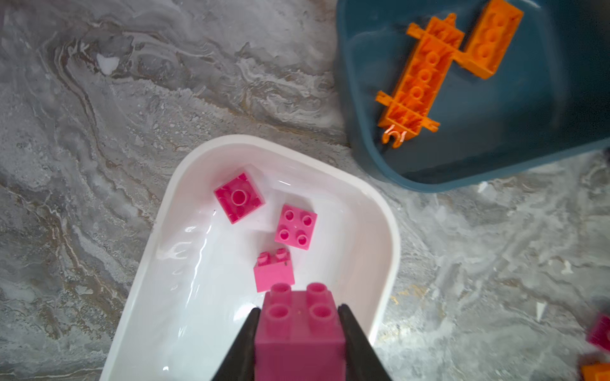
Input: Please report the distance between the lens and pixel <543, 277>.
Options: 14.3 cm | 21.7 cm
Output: 21.7 cm
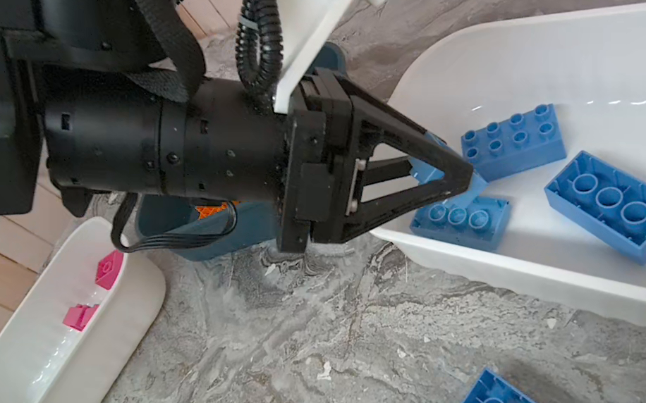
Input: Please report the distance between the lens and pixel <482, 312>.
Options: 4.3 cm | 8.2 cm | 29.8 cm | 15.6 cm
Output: 29.8 cm
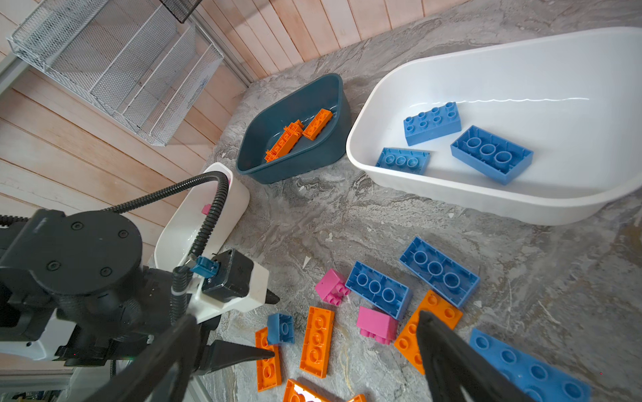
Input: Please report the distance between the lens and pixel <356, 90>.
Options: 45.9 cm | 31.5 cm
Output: 45.9 cm
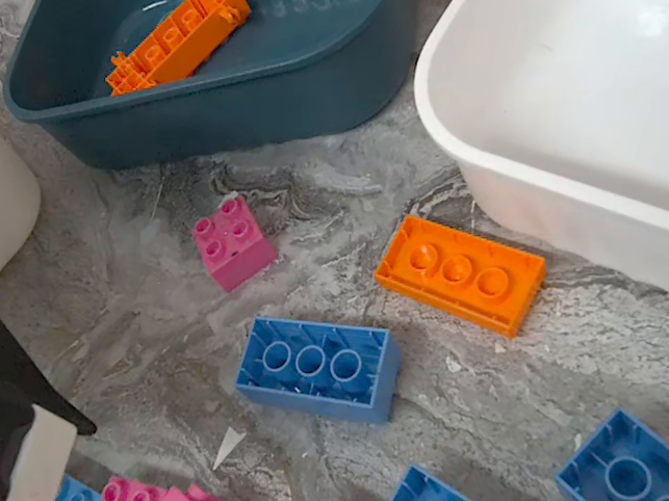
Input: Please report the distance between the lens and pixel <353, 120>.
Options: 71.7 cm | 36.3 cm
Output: 36.3 cm
